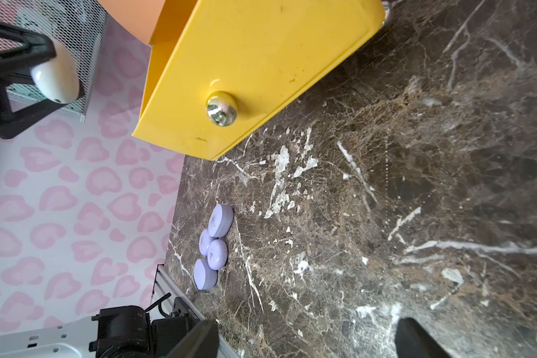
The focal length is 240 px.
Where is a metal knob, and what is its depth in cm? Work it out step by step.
Location: (222, 106)
Opposite edges: (206, 108), (236, 108)
Span in the image = 236 - 206 = 30 px
Real span ~ 2.1 cm
Depth = focal length * real span / span in the image = 240 * 2.1 / 30 = 16.8 cm
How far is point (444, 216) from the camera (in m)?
0.184
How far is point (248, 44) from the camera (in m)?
0.134
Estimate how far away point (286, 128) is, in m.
0.352
